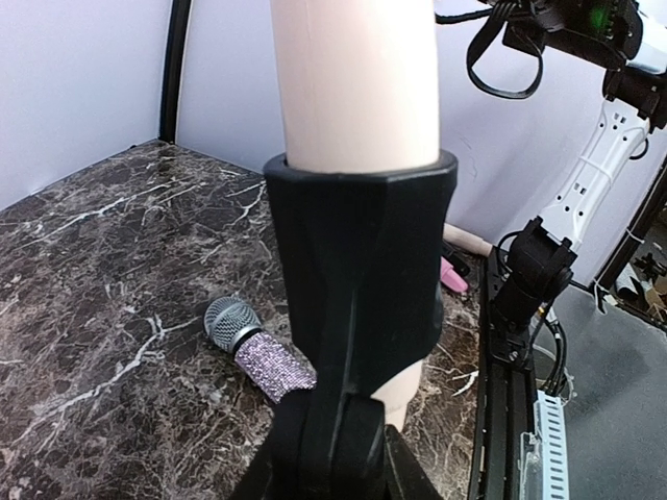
### If I'm looking through this camera, how far away is the spot at (147, 277)?
About 15.0 in

### Estimate how far the spot at (317, 229) lies from the spot at (28, 225) in the physical scene.
About 21.0 in

### In this image, is the spot at (50, 113) over 8 in away from the camera? Yes or no?
Yes

### Is the camera closer to the spot at (133, 403) than to the spot at (317, 229)? Yes or no?
No

### Between the spot at (428, 392) and the spot at (147, 277), how far is it?
About 13.3 in

